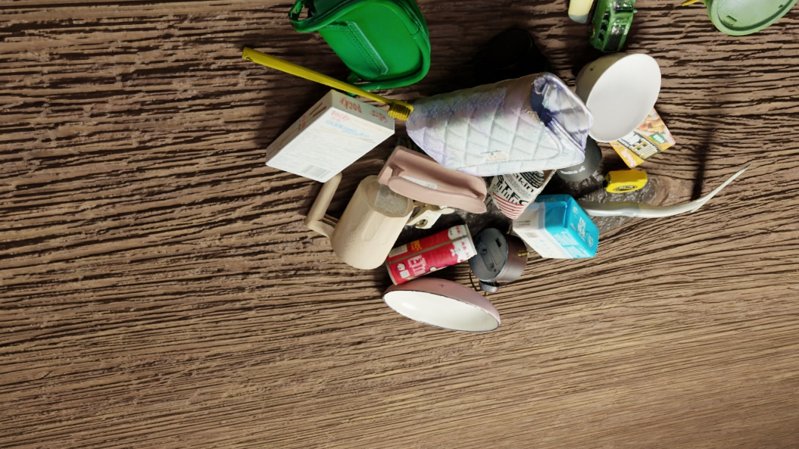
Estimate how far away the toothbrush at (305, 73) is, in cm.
73.8
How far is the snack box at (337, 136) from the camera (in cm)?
81.8
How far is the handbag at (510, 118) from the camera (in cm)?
80.6
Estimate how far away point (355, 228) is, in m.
0.894
